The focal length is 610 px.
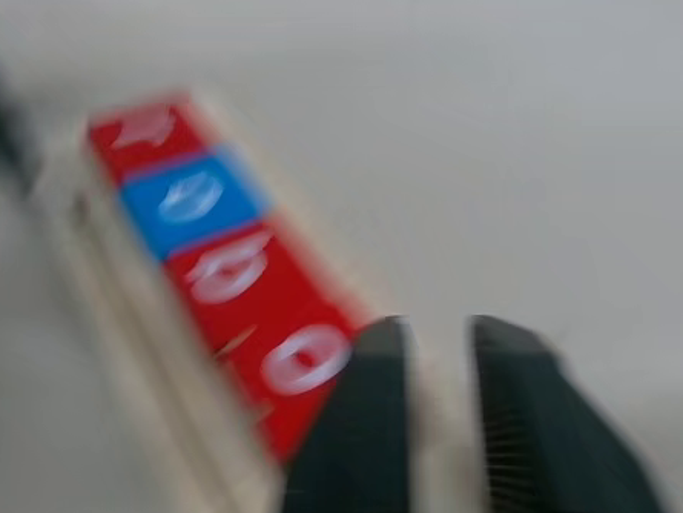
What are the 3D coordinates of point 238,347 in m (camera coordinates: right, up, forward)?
(-0.023, -0.020, 0.136)

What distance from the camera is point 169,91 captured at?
217mm

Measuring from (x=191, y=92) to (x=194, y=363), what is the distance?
11.3 centimetres

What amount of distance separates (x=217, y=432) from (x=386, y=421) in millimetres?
72

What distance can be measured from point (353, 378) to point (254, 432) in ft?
0.19

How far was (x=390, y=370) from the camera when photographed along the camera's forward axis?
7.6 cm

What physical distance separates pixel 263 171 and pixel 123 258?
51mm

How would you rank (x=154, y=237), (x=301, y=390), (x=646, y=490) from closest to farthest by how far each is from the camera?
1. (x=646, y=490)
2. (x=301, y=390)
3. (x=154, y=237)

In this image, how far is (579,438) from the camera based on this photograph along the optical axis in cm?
6.7

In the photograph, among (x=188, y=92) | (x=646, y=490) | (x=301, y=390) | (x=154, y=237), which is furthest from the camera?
(x=188, y=92)

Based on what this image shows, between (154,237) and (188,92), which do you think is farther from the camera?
(188,92)

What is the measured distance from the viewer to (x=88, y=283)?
0.526ft

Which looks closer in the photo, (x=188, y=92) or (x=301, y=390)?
(x=301, y=390)

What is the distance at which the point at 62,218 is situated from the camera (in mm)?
176

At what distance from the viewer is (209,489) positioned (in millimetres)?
123

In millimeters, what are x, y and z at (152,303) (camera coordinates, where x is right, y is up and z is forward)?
(-47, -12, 154)

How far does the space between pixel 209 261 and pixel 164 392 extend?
3.4cm

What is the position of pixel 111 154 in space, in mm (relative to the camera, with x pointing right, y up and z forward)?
(-67, 30, 181)

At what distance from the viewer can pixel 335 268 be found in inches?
6.46

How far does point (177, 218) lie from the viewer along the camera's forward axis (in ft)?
0.54

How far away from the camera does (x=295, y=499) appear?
0.207 feet

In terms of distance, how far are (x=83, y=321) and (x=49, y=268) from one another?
2.2 centimetres

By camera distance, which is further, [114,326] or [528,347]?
[114,326]
